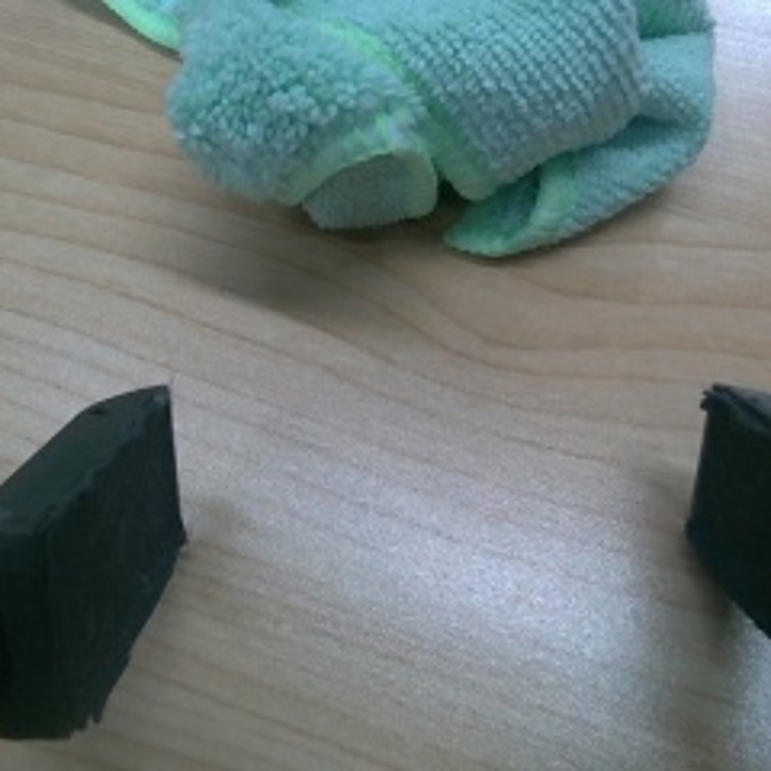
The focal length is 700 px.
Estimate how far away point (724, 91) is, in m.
0.15
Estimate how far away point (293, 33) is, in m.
0.10
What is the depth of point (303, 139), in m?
0.10
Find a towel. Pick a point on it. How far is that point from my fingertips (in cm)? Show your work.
Where the fingertips would meet: at (429, 438), depth ≈ 11.2 cm
Towel: at (354, 104), depth ≈ 9.7 cm
Forward = object depth − fingertip depth = 9.7 − 11.2 = -1.5 cm
Right of the fingertips ≈ -1.2 cm
Down from the fingertips ≈ -4.8 cm
Straight-line distance = √(forward² + right² + down²) = √((-1.5)² + (-1.2)² + (-4.8)²) = 5.2 cm
